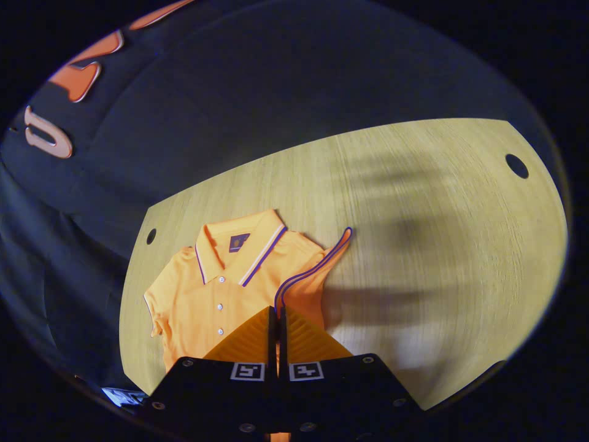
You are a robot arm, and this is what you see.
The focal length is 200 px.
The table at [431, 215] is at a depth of 0.184 meters.
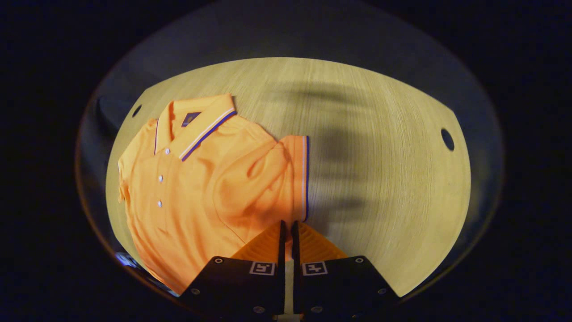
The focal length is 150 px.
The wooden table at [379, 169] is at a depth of 0.152 meters.
